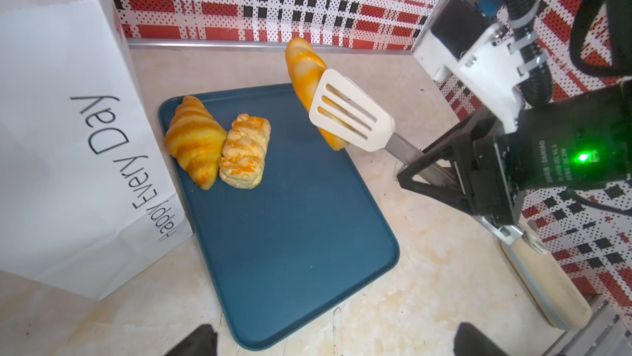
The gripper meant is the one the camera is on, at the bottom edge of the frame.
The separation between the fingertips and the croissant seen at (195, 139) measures 33 cm.
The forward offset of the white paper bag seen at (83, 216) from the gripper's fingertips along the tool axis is 9 cm.
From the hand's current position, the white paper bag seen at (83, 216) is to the left.
